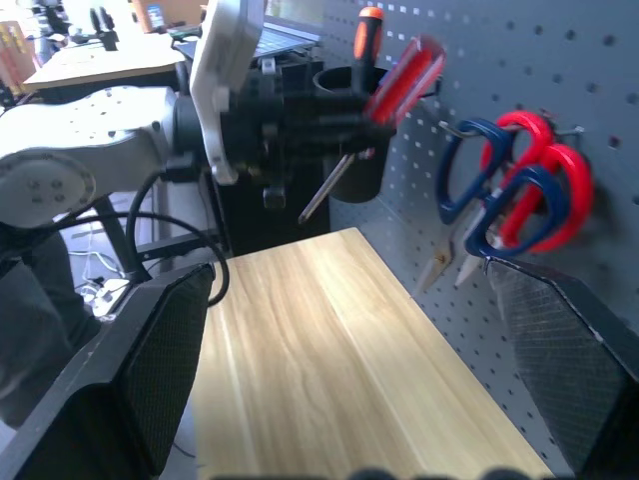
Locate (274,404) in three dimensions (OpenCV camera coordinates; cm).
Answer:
(-4.0, 16.7, 39.5)

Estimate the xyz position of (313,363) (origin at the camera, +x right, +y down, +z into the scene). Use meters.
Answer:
(-0.001, 0.137, 0.432)

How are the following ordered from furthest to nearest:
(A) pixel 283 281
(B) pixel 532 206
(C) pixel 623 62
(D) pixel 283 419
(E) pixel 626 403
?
(A) pixel 283 281 → (D) pixel 283 419 → (B) pixel 532 206 → (C) pixel 623 62 → (E) pixel 626 403

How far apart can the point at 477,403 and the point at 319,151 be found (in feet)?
0.959

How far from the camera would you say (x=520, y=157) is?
255 mm

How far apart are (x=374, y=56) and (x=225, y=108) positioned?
17.8 centimetres

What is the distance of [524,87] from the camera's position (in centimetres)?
25.5

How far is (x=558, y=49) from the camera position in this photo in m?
0.226

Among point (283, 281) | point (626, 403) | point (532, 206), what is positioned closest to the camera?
point (626, 403)

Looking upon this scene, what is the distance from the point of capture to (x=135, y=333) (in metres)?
0.067

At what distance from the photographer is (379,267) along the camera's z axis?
1.828 feet

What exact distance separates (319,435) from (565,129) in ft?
1.044

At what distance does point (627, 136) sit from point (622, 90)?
0.93 inches

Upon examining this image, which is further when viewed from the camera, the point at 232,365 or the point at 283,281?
the point at 283,281

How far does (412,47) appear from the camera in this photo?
0.730 ft

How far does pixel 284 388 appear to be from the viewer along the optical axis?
0.409 metres

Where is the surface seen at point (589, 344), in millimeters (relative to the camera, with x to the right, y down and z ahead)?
(47, 18, 66)

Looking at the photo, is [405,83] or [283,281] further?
[283,281]

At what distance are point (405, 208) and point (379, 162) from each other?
9.2cm

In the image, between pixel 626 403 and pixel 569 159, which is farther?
pixel 569 159

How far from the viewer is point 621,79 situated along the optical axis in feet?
0.652

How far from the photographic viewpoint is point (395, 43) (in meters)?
0.385

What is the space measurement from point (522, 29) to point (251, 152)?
0.619 feet
